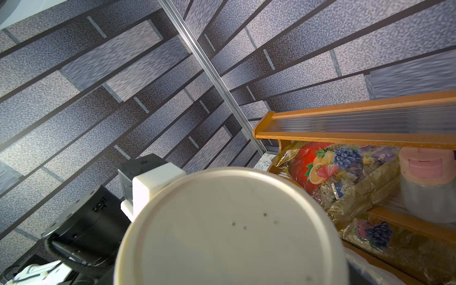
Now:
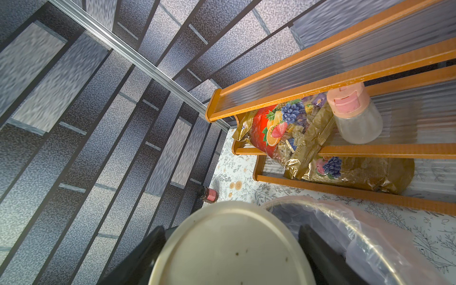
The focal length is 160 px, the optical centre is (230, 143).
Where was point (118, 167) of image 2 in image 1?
[160, 150]
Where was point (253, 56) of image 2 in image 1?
[315, 92]
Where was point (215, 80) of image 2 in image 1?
[268, 103]
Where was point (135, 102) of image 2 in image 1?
[193, 101]
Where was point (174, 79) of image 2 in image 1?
[231, 91]
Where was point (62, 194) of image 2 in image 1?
[113, 154]
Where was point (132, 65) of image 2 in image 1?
[202, 70]
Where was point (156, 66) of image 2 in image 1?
[220, 76]
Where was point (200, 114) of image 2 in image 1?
[242, 129]
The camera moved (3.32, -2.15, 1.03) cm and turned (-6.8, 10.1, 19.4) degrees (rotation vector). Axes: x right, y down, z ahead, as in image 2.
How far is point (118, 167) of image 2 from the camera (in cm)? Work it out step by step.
Same point in image 1: (160, 150)
Lens distortion: small
With the camera's turn undone = (160, 150) rotated by (6.8, -10.1, -19.4) degrees = (128, 161)
Parallax in x = 128 − 118 = 10 px
Pixels from centre = 128 − 230 = -102 px
Depth = (focal length × move right − pixels from centre × move ahead) ÷ parallax = (160 × 3.32 − (-102) × 1.03) ÷ 10 = (531.2 − (-105.06)) ÷ 10 = 636.26 ÷ 10 = 63.6 cm
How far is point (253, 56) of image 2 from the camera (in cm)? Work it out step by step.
Same point in image 1: (315, 92)
Lens distortion: small, but non-square pixels can throw off triangulation
Depth ≈ 50.9 cm
